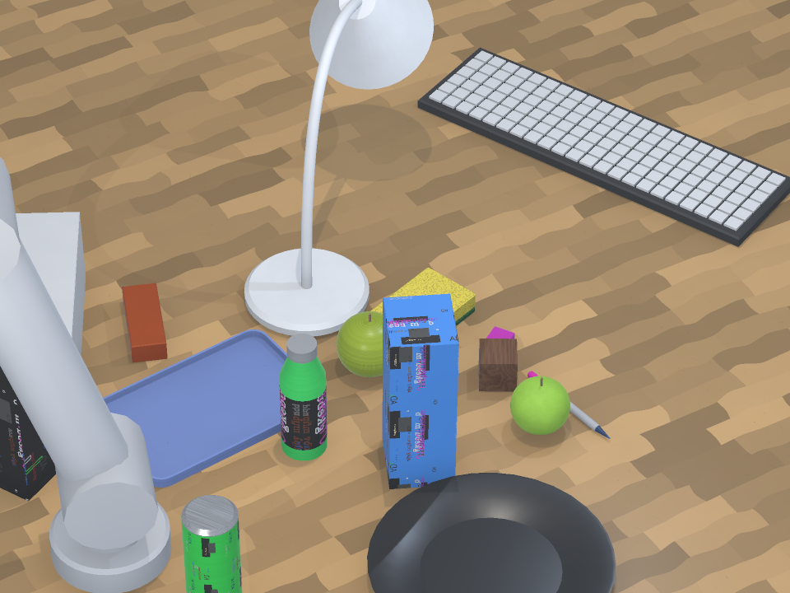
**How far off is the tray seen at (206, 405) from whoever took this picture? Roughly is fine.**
2.8 meters

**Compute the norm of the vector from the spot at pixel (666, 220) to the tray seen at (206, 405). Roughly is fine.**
0.6 meters

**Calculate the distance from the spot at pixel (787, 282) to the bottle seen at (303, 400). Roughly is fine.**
0.6 meters

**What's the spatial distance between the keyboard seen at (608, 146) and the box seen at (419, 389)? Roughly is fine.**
0.6 meters

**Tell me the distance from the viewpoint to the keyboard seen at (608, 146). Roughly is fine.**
3.1 meters

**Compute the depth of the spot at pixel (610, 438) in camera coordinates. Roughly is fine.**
2.8 meters

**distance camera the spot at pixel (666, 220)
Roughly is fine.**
3.1 meters

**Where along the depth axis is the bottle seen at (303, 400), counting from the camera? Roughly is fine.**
2.7 meters

